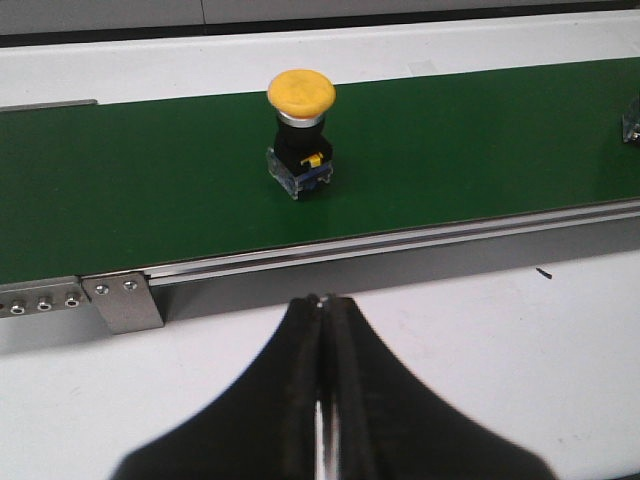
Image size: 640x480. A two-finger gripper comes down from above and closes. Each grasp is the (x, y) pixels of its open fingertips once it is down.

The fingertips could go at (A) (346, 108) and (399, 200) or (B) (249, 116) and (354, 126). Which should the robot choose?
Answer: B

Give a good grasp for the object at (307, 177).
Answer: [[250, 126], [350, 129]]

